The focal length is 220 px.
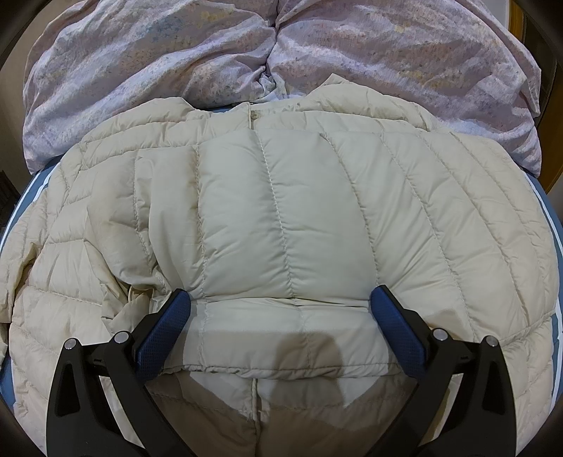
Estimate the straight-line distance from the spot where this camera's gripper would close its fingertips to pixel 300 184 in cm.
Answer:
6.5

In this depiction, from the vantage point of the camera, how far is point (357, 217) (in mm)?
119

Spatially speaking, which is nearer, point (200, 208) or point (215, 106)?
point (200, 208)

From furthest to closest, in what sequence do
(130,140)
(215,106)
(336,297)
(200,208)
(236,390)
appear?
(215,106)
(130,140)
(200,208)
(336,297)
(236,390)

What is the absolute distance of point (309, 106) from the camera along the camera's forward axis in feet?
0.594

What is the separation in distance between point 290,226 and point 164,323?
78mm

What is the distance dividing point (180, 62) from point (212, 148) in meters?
0.160

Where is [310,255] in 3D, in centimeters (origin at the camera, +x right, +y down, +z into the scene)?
(1.5, 1.3, 10.6)

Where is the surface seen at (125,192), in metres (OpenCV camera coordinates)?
(-0.114, -0.026, 0.129)

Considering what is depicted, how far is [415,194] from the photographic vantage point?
0.123 metres

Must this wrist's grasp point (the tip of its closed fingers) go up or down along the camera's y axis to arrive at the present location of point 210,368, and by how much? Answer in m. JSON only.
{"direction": "down", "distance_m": 0.024}

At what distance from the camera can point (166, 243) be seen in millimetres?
108

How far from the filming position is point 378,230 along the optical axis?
114 millimetres

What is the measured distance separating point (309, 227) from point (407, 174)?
0.277 feet

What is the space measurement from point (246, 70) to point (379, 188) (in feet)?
0.728

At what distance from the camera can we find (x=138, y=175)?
13.8cm

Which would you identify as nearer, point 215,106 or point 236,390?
point 236,390

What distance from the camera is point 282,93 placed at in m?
0.236

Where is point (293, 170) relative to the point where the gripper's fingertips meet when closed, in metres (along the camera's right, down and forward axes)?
(0.007, -0.074, 0.010)

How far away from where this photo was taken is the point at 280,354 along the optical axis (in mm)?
79

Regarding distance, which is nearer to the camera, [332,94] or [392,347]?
[392,347]

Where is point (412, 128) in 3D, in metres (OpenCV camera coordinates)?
(0.135, -0.103, 0.177)

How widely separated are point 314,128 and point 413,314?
0.501 feet

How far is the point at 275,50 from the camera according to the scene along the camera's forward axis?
0.212 m

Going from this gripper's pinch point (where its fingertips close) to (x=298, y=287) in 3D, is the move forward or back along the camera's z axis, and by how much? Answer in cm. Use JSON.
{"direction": "back", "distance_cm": 3.1}

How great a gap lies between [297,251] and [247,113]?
140mm

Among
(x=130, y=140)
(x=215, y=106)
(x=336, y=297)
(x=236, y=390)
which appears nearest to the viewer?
(x=236, y=390)
